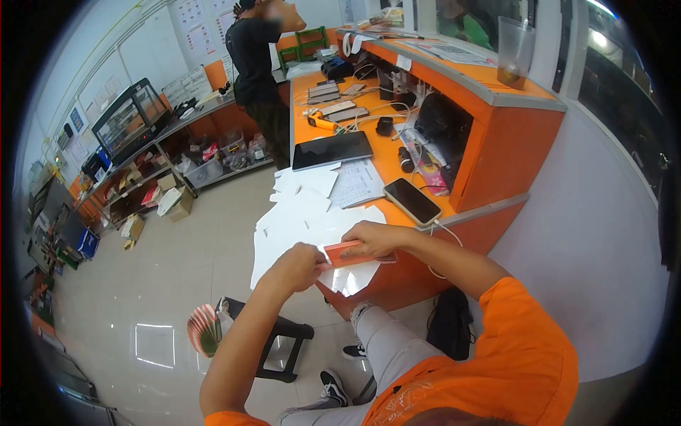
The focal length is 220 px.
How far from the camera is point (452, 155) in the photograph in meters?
0.529

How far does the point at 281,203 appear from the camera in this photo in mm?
570

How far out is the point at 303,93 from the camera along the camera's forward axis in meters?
1.082

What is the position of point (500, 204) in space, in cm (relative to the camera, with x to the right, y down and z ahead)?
(45.0, -3.0, 51.1)

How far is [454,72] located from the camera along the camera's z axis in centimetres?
32.0

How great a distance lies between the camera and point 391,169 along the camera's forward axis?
23.86 inches

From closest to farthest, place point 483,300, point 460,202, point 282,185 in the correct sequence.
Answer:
point 483,300 < point 460,202 < point 282,185

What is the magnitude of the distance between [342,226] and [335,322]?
0.850 m

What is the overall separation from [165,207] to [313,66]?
73.26 inches

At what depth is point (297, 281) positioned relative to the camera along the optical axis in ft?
1.097

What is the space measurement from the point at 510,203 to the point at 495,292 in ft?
1.224

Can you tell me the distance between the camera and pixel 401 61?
49.8cm

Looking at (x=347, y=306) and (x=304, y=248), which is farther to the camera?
(x=347, y=306)

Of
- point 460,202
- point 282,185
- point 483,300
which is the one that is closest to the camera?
point 483,300

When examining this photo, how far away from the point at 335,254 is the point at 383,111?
2.179 feet

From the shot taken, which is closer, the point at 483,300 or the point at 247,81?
the point at 483,300

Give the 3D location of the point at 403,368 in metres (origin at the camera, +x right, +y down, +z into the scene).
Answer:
(0.163, 0.432, 0.486)

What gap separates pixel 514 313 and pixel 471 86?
38.5 cm

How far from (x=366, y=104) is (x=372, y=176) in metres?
0.478

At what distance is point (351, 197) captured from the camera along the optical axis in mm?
557

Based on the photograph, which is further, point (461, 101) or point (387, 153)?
point (387, 153)

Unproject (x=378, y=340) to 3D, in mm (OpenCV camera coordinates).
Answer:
(102, 387, 590)

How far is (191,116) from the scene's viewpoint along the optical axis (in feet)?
5.029
